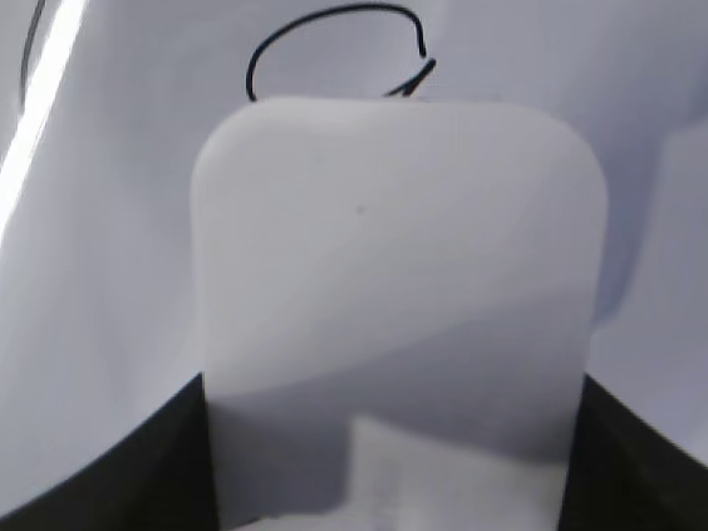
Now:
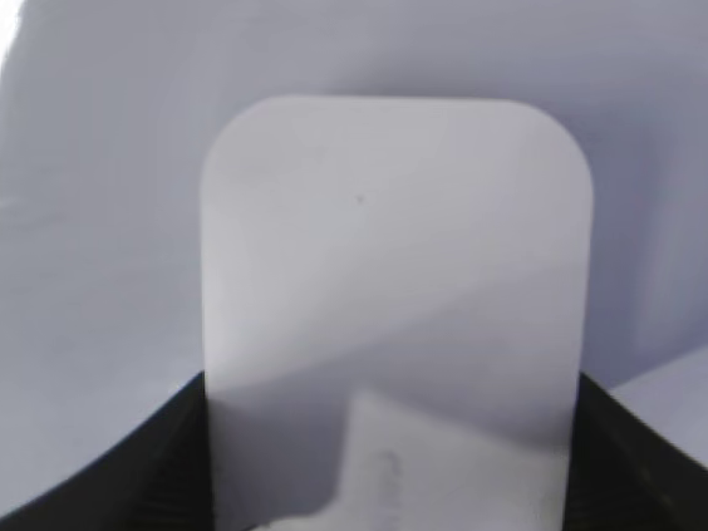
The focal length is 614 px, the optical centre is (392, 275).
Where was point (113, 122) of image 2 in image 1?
out of view
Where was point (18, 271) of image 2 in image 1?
[268, 29]
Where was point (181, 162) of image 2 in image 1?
out of view
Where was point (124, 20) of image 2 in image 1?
out of view
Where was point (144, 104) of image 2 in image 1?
out of view
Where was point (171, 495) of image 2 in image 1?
on the gripper
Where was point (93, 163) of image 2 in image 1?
out of view
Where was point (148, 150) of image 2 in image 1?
out of view
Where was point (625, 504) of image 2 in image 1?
on the gripper
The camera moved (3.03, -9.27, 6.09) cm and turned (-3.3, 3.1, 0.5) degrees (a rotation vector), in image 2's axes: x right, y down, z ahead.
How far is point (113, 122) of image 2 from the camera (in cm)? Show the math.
Match in image 1: out of view, so can't triangulate
Depth: about 13.0 cm
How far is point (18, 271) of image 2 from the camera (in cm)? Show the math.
Match in image 1: (268, 29)
Lens distortion: small
Without the rotation = (268, 29) rotated by (3.3, -3.1, -0.5) degrees = (227, -15)
Disparity in y = -15 - 271 = -286 px
Pixels from centre = -15 - 275 = -290 px
Depth = (focal length * move down - pixels from centre * move ahead) / disparity = (614 * (-9.27) - (-290) * 6.09) / (-286) = (-5691.78 - (-1766.1)) / (-286) = -3925.68 / (-286) = 13.7 cm
